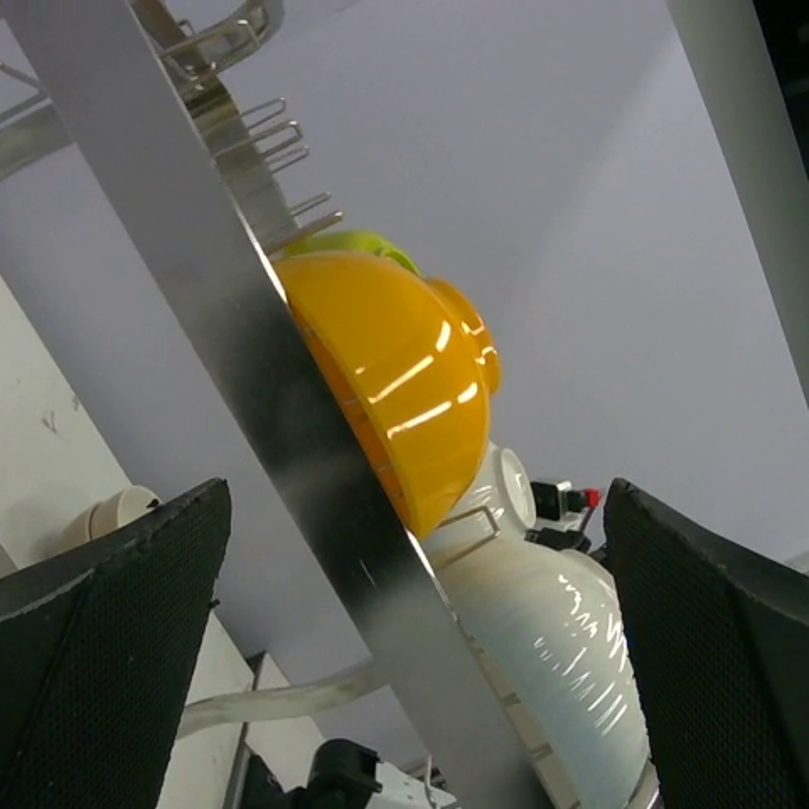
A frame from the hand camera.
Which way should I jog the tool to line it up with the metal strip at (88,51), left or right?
left
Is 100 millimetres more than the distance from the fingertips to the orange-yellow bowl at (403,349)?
Yes.
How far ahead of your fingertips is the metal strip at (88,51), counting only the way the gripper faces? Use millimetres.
107
